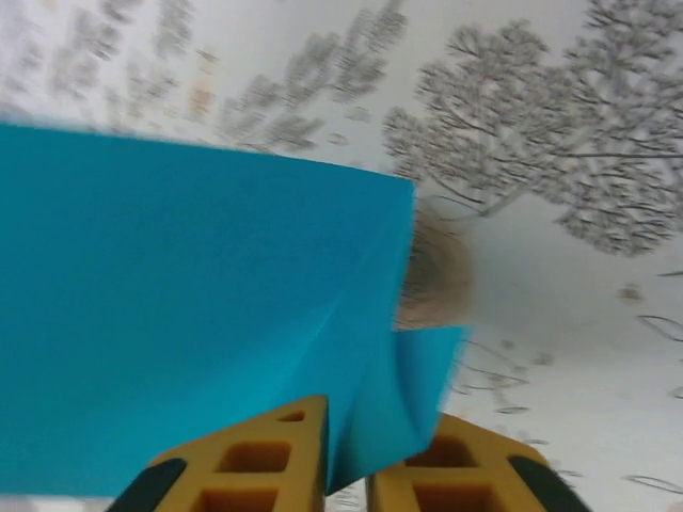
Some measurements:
distance from the paper seen at column 193, row 309 to the surface at column 242, row 88 is roughly 3.5 inches
The distance from the surface at column 404, row 472 to the surface at column 628, row 386 is 2.7 inches.
The camera is separated from the paper seen at column 193, row 309 by 4.3 inches.
The distance from the camera to the surface at column 123, row 19 is 7.6 inches.
In this image, the depth of the surface at column 593, row 267 is roughly 3.9 inches.
From the lens, the surface at column 628, row 386 is about 3.8 inches away.
The surface at column 88, row 301 and the surface at column 593, row 267 are 5.0 inches apart.
